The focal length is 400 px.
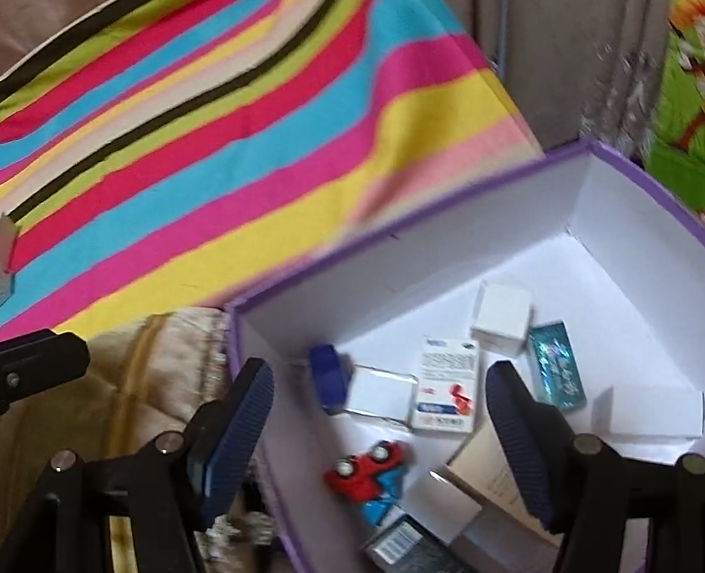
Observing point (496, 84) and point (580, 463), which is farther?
point (496, 84)

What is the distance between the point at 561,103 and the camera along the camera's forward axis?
0.829 metres

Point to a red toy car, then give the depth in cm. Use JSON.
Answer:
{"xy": [369, 467], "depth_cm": 24.2}

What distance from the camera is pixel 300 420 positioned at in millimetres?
267

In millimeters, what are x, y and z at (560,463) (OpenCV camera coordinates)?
(42, 38, 68)

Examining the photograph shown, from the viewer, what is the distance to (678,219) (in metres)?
0.206

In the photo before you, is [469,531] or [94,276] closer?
[469,531]

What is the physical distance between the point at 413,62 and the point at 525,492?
271 mm

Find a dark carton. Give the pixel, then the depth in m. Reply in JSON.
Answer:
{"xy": [430, 572], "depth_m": 0.193}

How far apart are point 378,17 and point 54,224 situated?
1.277ft

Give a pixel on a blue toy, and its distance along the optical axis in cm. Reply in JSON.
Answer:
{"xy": [328, 375], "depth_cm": 28.6}

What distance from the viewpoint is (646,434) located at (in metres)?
0.201

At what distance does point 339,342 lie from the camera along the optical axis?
32.0 centimetres

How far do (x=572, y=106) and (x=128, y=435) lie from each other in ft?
3.670

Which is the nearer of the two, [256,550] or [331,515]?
[256,550]

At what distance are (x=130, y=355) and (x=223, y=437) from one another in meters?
0.139

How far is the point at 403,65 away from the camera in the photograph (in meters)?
0.248

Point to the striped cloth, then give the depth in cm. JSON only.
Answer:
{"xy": [220, 129], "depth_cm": 35.2}

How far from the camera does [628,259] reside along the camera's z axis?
10.78 inches

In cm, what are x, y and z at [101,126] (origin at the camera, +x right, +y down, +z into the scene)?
(-36.2, -21.7, 44.5)

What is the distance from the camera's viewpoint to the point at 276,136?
31.8cm
